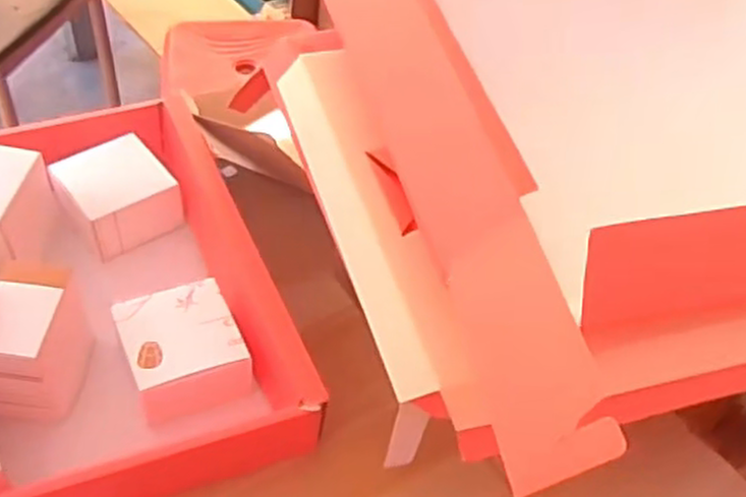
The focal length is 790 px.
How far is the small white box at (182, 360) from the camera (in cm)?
62.6
